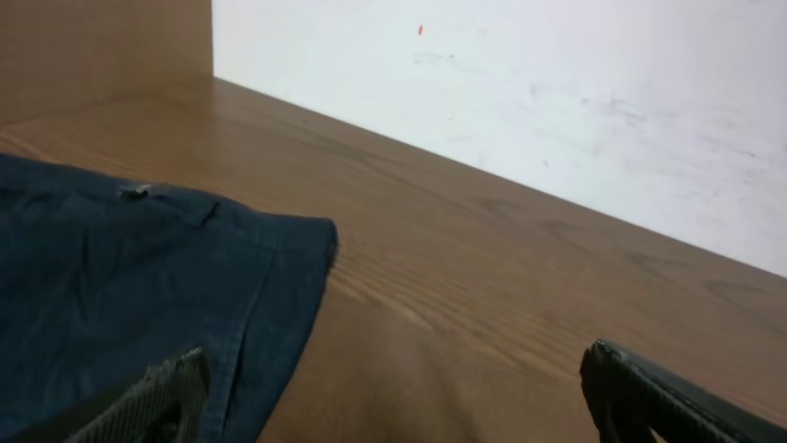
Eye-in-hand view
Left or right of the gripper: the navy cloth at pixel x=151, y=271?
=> left
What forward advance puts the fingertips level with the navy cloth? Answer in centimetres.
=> ~17.8 cm
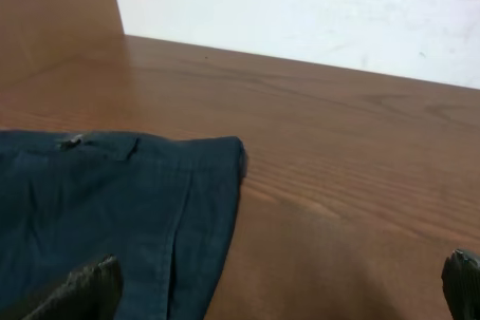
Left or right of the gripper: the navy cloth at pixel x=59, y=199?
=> left
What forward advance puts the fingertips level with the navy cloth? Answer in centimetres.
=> ~16.6 cm
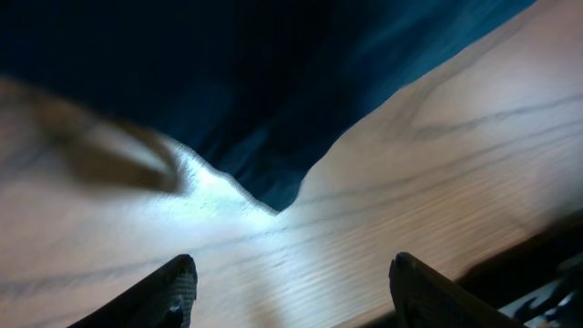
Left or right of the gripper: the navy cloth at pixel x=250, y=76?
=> left
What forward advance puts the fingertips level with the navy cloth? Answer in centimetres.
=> ~3.5 cm
